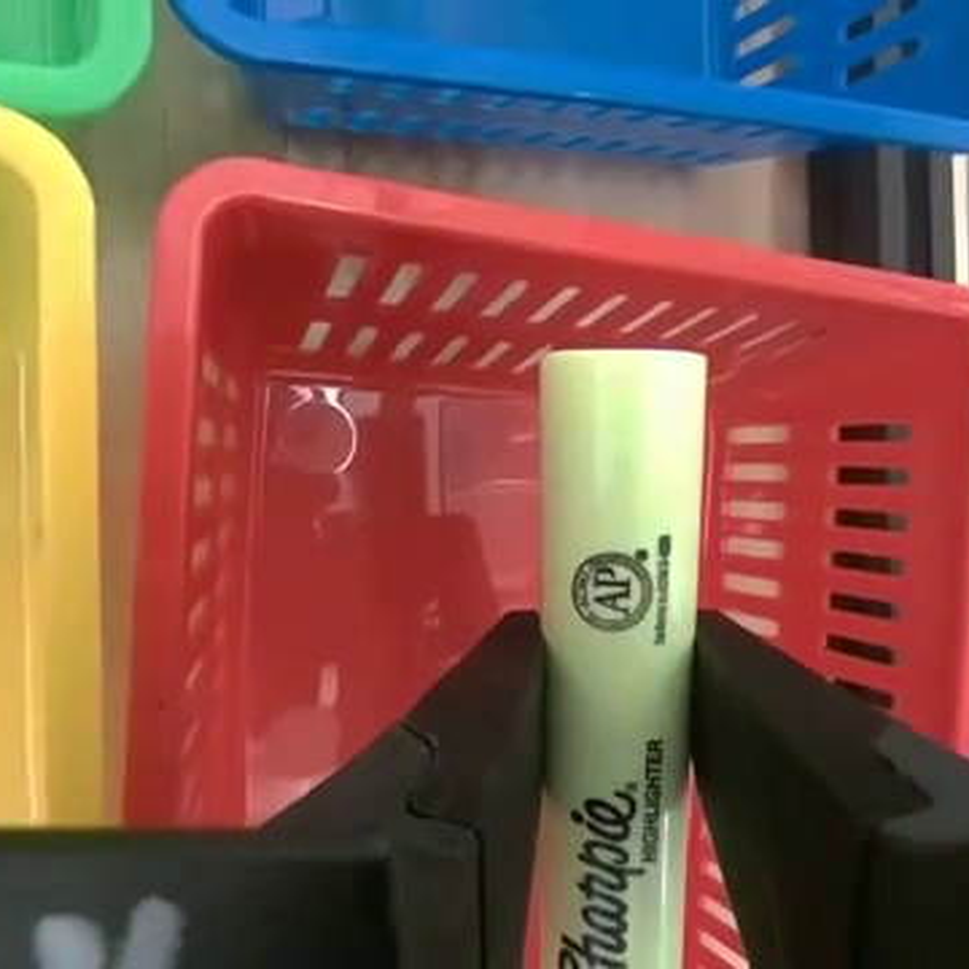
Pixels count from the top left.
1. I'm aiming for the red basket @ column 367, row 300: left or right from here?
left
2. For the red basket @ column 367, row 300, give the up-or-down offset from the gripper's boresight in the wrist image. I need it in cm. Use signs: + is up.
+3.9
